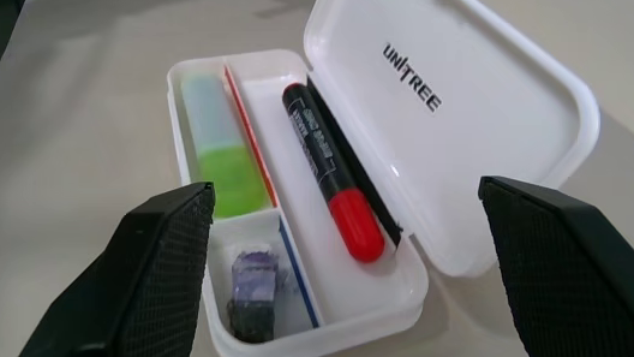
What's the grasp width for the red marker seen at (354,218) (mm)?
14

